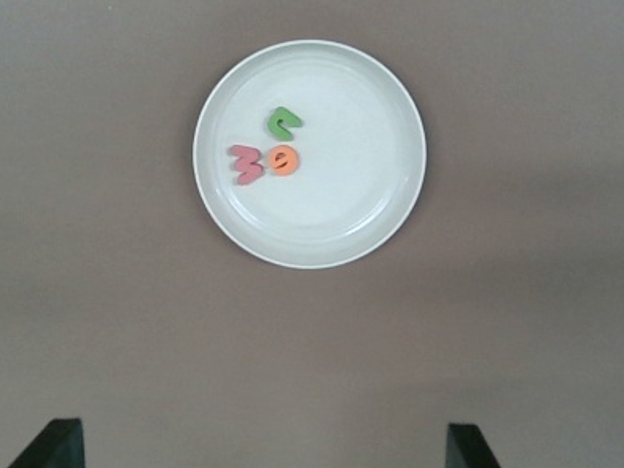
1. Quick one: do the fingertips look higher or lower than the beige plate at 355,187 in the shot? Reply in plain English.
The fingertips are lower in the shot.
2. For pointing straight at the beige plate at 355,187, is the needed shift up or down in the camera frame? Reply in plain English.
The gripper, to aim squarely at the beige plate at 355,187, must move in the image up.
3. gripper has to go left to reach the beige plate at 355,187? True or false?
false
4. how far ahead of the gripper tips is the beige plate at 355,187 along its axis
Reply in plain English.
The forward offset of the beige plate at 355,187 from the gripper's fingertips along the approach axis is 15.7 in.
